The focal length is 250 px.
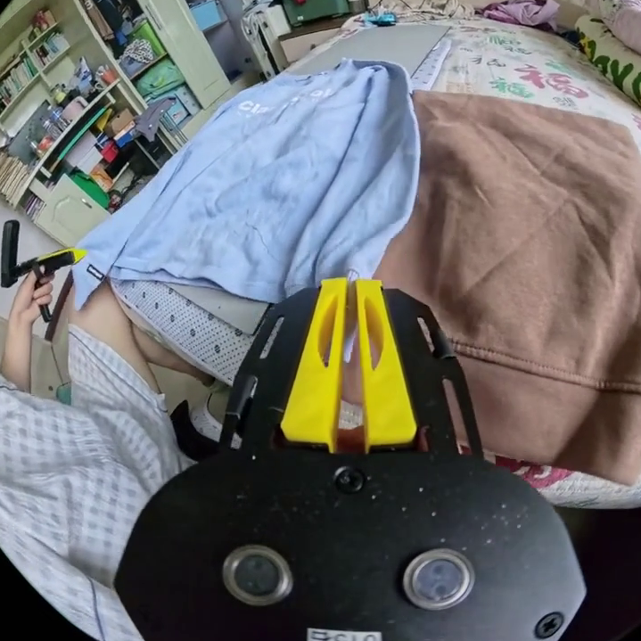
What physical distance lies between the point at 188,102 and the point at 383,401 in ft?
11.217

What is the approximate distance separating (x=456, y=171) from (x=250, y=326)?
0.314 m

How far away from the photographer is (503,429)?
158 mm

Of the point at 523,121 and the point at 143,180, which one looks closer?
the point at 523,121

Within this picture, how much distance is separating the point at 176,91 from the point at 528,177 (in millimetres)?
3283

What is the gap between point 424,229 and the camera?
23.4 centimetres

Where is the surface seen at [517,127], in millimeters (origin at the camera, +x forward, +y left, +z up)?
(201, -257, 250)

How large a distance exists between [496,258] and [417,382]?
18.9 cm

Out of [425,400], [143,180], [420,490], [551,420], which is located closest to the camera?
[420,490]

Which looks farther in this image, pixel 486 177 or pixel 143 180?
pixel 143 180

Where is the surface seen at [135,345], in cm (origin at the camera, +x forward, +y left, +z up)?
(59.2, 50.5, -8.1)

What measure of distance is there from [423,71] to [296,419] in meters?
0.895

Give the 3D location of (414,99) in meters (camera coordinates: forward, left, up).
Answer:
(0.271, -0.136, 0.334)

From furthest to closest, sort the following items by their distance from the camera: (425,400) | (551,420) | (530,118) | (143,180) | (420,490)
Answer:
(143,180)
(530,118)
(551,420)
(425,400)
(420,490)

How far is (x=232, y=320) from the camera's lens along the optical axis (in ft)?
1.089

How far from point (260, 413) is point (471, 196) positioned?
275 mm

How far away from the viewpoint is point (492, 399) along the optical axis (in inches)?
6.54

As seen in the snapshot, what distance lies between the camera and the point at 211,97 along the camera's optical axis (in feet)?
6.683

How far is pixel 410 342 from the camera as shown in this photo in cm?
8.3

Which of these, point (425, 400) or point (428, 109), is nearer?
point (425, 400)

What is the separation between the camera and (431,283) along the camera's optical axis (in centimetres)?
21.6

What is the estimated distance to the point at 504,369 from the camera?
164mm

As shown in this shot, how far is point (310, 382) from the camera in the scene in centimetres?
7.6
